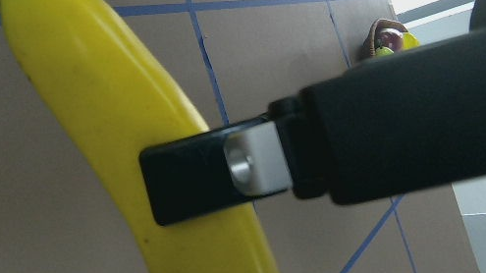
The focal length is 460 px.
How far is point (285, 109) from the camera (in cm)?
13.5
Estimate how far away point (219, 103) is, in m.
0.529
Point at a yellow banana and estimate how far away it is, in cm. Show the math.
Position in the image: (115, 100)
Edges: (94, 169), (196, 111)
Size in pixels = sqrt((196 - 94)^2 + (169 - 111)^2) = 117 px
Real size: about 4.1 cm
Distance from the camera = focal length * real size / size in pixels = 460 * 4.1 / 117 = 16.1 cm
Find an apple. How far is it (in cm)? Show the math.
Position in the image: (388, 36)
Edges: (375, 40), (403, 40)
Size in pixels = 403 - 375 = 28 px
Real size: about 5.5 cm
Distance from the camera = focal length * real size / size in pixels = 460 * 5.5 / 28 = 90.4 cm
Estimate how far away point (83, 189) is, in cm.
36.9
